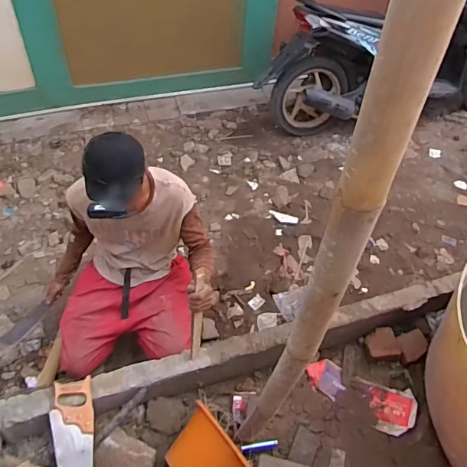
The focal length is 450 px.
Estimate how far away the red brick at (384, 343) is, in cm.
166.0
